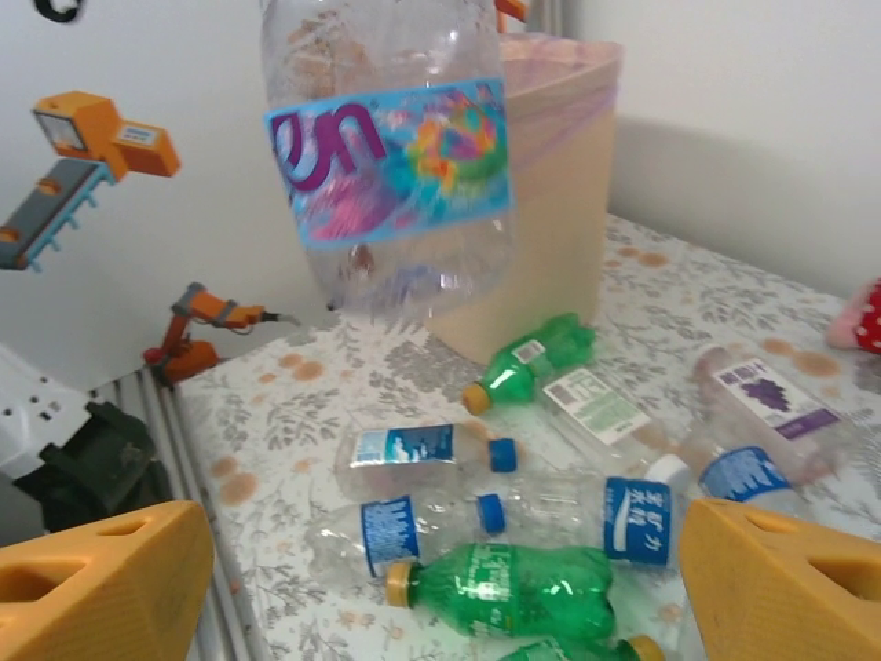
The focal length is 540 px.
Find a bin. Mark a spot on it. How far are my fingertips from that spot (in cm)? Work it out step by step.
Where the fingertips would meet: pixel (445, 527), depth ≈ 9.4 cm
Bin: pixel (551, 179), depth ≈ 51.6 cm
Ahead = object depth - fingertip depth = 51.6 - 9.4 = 42.2 cm
Right of the fingertips ≈ 10.4 cm
Down from the fingertips ≈ -17.7 cm
Straight-line distance = sqrt(ahead^2 + right^2 + down^2) = sqrt(42.2^2 + 10.4^2 + (-17.7)^2) = 46.9 cm
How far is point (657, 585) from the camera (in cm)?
40.3
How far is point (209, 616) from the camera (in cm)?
43.9
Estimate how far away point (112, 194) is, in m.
0.647
